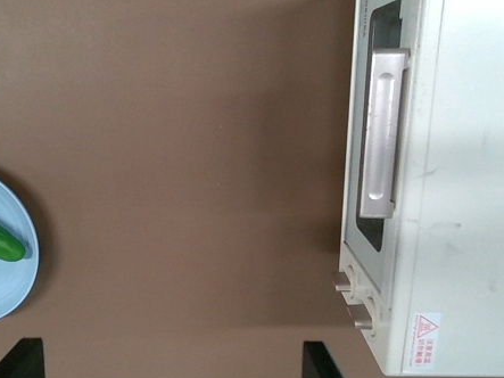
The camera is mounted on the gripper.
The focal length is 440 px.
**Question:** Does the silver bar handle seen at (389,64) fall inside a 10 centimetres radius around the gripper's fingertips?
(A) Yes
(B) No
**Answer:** (B)

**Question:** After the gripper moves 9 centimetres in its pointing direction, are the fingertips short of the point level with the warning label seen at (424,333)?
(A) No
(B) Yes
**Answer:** (B)

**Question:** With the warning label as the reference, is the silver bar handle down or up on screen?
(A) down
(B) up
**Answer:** (B)

